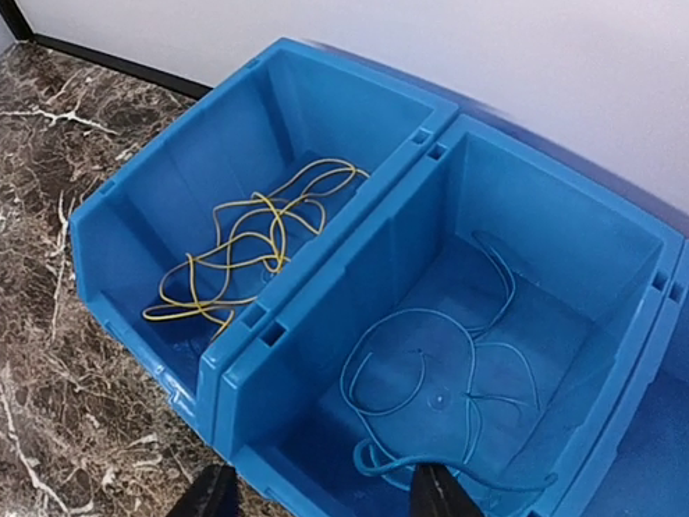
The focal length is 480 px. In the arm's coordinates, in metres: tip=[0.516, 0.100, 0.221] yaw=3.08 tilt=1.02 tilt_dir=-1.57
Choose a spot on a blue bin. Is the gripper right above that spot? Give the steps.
Blue bin: at (590, 259)
Going straight down, the gripper lands at: (361, 507)
Gap right in the picture ≈ 0.150 m
Gap up in the picture ≈ 0.127 m
Picture right, in the arm's axes = (cos(yaw), sin(yaw)) = (cos(3.08), sin(3.08)) = (-0.998, 0.062)
Picture up, in the arm's axes = (-sin(yaw), cos(yaw)) = (-0.062, -0.998)
Move = gap right × picture right + gap up × picture up = 0.150 × (-0.998, 0.062) + 0.127 × (-0.062, -0.998) = (-0.158, -0.117) m
Goal = tip + move = (0.516, 0.100) + (-0.158, -0.117) = (0.358, -0.017) m
Length of the move = √((-0.158)² + (-0.117)²) = 0.197 m
Lined up (within 0.02 m)? 0.197 ≥ 0.02, so no
